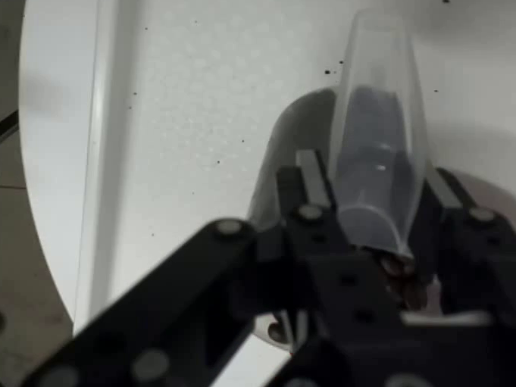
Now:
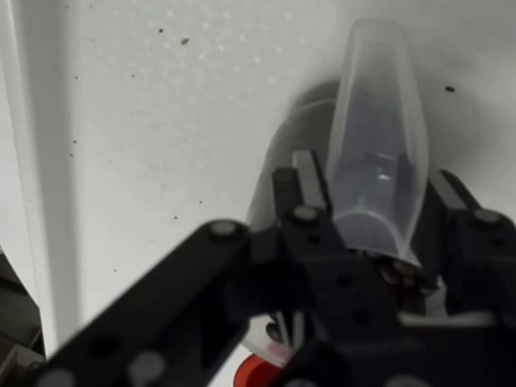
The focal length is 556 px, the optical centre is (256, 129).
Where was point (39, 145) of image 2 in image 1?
[109, 90]
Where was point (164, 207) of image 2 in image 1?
[209, 152]
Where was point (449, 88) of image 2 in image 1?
[447, 4]
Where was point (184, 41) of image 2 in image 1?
out of view
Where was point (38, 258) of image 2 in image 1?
[87, 217]
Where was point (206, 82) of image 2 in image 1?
[258, 20]
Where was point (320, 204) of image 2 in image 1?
on the gripper
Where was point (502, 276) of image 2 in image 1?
on the gripper
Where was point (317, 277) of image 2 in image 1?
on the gripper
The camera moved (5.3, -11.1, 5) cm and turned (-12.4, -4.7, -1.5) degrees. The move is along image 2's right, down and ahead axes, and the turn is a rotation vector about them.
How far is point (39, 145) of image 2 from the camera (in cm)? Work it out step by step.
In image 1: (109, 90)
Lens distortion: small
With the camera's turn undone = (109, 90) rotated by (12.4, 4.7, 1.5) degrees = (155, -36)
Parallax in y = -36 - 145 = -181 px
Pixels from centre = -36 - 129 = -165 px
Depth = (focal length × move down - pixels from centre × move ahead) / parallax = (556 × (-11.1) - (-165) × 5) / (-181) = (-6171.6 - (-825)) / (-181) = -5346.6 / (-181) = 29.5 cm
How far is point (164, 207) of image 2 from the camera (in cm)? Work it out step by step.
In image 1: (209, 152)
Lens distortion: small
With the camera's turn undone = (209, 152) rotated by (12.4, 4.7, 1.5) degrees = (256, 30)
Parallax in y = 30 - 207 = -177 px
Pixels from centre = 30 - 129 = -99 px
Depth = (focal length × move down - pixels from centre × move ahead) / parallax = (556 × (-11.1) - (-99) × 5) / (-177) = (-6171.6 - (-495)) / (-177) = -5676.6 / (-177) = 32.1 cm
